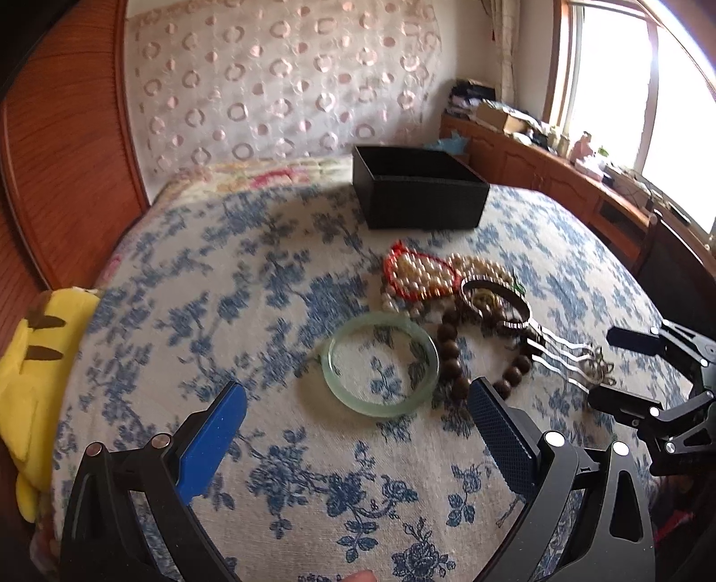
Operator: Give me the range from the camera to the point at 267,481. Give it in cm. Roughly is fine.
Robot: 11 cm.
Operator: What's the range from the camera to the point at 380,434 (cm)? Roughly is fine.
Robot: 14 cm.
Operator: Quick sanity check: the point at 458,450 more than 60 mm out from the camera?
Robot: Yes.
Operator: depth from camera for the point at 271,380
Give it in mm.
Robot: 155 mm.
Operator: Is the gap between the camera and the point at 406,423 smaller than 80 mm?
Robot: No.
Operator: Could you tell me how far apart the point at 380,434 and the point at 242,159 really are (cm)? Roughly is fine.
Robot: 218 cm.
